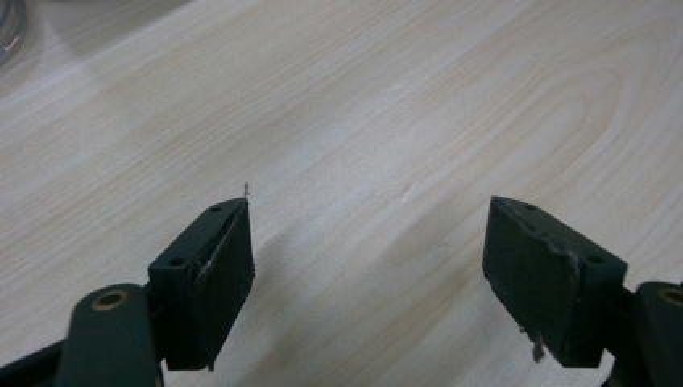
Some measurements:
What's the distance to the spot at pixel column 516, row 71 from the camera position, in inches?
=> It's roughly 5.7 inches from the lens.
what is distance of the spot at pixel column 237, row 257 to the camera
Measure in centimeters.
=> Approximately 8.3 centimeters.
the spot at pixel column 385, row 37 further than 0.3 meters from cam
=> nope
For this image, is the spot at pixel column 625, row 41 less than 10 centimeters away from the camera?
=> nope
